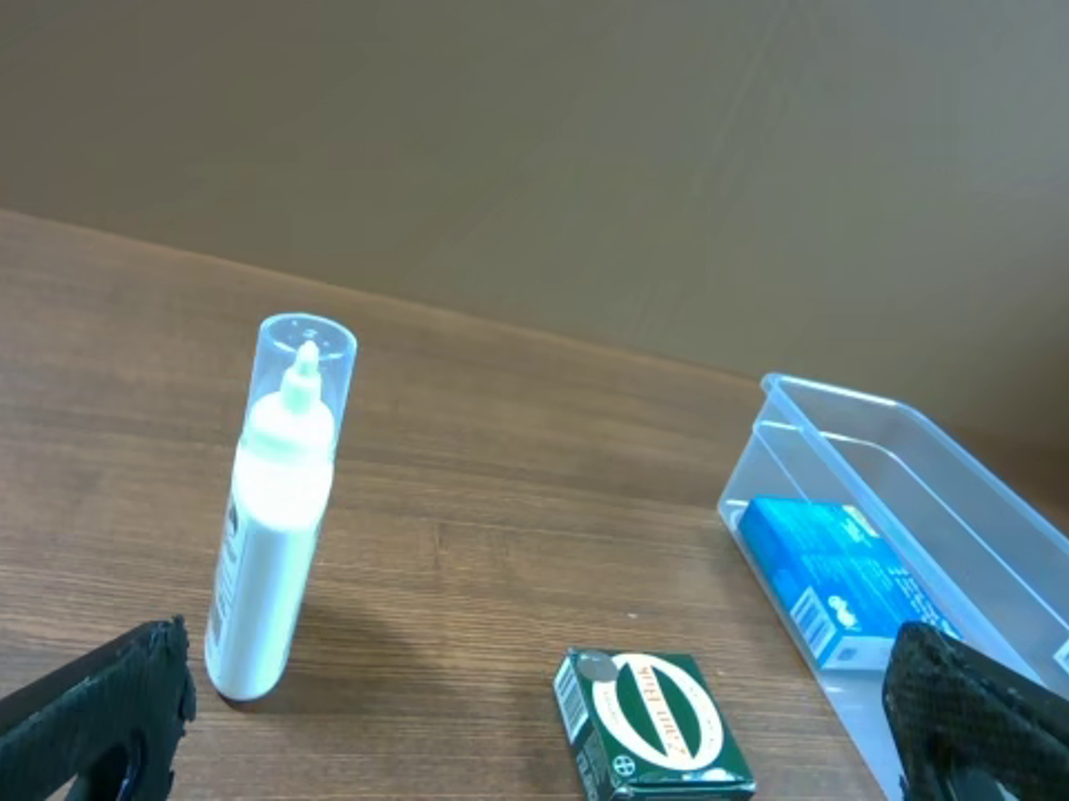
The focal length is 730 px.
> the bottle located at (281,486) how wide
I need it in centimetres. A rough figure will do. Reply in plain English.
Side to side, the width of the bottle located at (281,486) is about 3 centimetres.
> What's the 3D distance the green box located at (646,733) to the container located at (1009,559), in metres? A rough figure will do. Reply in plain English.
Going straight from the green box located at (646,733) to the container located at (1009,559) covers 0.26 metres.
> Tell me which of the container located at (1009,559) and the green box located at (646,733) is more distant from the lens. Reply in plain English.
Of the container located at (1009,559) and the green box located at (646,733), the more remote from the camera is the container.
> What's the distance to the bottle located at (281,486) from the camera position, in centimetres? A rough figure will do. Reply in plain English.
The depth of the bottle located at (281,486) is 22 centimetres.
